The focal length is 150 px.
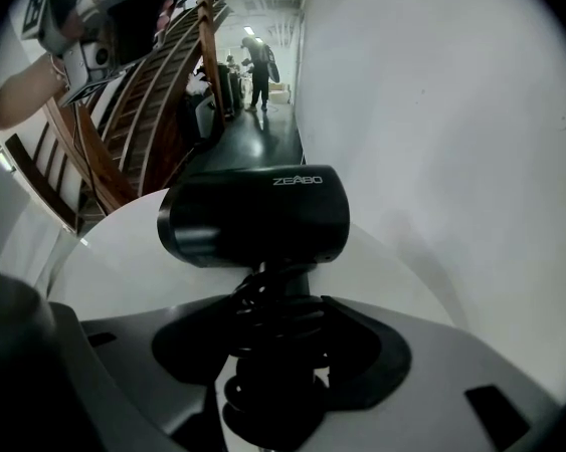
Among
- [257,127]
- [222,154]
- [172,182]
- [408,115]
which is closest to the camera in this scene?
[408,115]

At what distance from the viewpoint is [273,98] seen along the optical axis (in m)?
3.900

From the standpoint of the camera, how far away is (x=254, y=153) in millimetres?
1988

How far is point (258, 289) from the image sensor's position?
95mm

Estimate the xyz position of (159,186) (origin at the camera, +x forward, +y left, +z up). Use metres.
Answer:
(1.291, 1.274, 0.410)

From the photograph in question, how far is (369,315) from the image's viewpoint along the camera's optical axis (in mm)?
70

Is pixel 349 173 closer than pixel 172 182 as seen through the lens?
Yes

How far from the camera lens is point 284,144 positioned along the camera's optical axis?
7.161 ft

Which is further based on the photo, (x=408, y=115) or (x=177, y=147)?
(x=177, y=147)

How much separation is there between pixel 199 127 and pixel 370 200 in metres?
2.271

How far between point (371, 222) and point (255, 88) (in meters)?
4.504

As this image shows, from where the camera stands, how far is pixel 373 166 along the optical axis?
41.1 centimetres

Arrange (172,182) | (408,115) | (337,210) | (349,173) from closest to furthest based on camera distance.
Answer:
(337,210) < (408,115) < (349,173) < (172,182)

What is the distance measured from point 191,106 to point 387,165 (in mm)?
2235

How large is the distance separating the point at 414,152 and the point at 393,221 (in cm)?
16.9

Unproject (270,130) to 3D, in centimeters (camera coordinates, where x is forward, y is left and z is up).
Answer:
(255.3, 22.7, 178.9)

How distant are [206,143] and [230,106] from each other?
195.8 centimetres

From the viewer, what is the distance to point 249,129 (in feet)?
8.462

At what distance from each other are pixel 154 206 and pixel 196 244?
0.140m

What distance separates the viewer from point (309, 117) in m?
1.475

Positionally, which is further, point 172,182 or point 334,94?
point 172,182

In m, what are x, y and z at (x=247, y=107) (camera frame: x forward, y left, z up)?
(3.617, 1.001, 3.346)

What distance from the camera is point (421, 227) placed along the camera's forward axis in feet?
0.777
